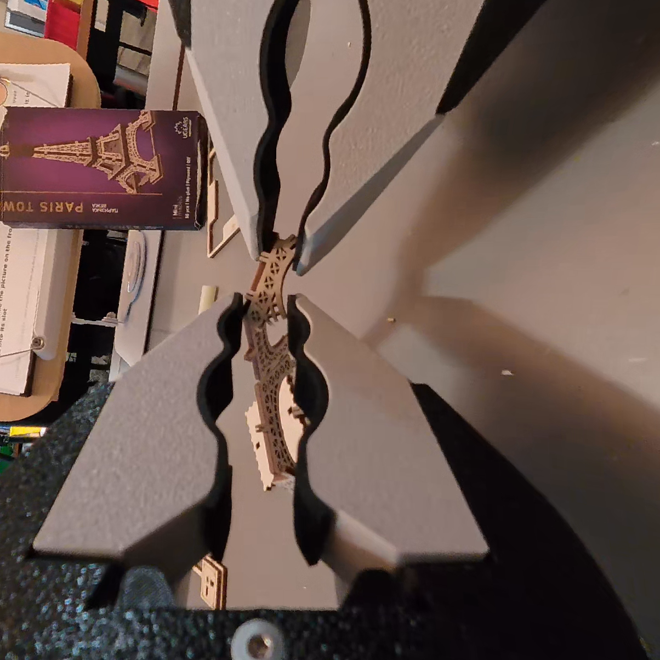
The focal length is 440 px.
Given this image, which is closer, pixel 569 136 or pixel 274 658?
pixel 274 658

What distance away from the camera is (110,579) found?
0.184 ft

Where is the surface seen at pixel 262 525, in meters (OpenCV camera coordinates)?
(-0.037, 0.102, 0.223)

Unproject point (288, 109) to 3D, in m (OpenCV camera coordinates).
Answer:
(-0.013, -0.059, 0.121)

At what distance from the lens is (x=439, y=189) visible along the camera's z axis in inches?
6.40

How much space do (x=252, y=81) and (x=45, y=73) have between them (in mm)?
366

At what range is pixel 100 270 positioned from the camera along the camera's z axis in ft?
5.082

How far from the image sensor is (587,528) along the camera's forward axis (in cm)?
11.3

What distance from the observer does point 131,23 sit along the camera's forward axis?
3941 mm

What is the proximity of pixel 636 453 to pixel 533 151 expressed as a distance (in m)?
0.084

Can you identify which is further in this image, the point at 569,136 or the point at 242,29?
the point at 569,136

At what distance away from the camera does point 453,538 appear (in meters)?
0.069

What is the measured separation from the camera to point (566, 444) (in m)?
0.120

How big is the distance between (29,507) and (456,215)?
0.143 m

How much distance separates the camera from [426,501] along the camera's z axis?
0.074 metres

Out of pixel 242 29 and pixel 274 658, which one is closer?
pixel 274 658

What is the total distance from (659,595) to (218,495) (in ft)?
0.314
